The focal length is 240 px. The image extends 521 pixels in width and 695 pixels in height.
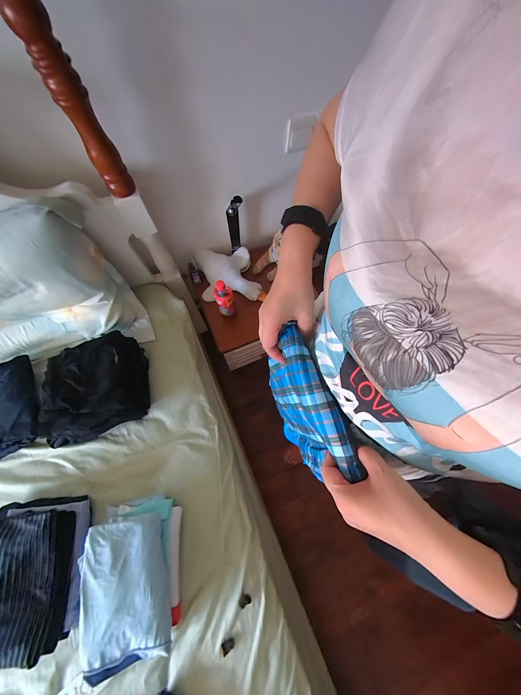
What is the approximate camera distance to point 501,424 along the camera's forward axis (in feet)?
0.436

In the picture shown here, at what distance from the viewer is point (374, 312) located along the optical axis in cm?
17.4

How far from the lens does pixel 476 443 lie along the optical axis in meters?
0.145

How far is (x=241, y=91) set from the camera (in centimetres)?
49.4

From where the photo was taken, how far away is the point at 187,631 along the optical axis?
0.537 meters

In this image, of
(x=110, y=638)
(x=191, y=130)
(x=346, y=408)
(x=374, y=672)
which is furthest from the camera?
(x=374, y=672)

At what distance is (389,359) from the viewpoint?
174 mm

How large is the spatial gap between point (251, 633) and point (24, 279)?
0.945m

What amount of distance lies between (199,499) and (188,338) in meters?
0.476

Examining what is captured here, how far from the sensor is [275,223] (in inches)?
36.74

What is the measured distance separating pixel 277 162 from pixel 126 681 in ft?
4.400

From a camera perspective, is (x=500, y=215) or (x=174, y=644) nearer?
(x=500, y=215)

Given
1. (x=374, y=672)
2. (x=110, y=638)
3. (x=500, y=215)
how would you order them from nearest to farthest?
(x=500, y=215), (x=110, y=638), (x=374, y=672)

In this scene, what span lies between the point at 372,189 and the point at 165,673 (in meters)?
0.931

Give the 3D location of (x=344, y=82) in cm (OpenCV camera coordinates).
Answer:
(22.3, -70.4, 63.1)

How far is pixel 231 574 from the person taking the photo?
57.4cm

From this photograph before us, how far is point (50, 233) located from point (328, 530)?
4.492ft

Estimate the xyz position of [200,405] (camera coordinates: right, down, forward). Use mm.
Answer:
(-180, 174, 715)

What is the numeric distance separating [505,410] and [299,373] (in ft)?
0.661

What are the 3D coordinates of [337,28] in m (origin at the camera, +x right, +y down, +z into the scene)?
(0.165, -0.681, 0.508)

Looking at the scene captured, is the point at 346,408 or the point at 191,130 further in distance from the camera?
the point at 191,130

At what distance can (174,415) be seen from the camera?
69.4 cm

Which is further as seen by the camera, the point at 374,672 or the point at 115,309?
the point at 374,672
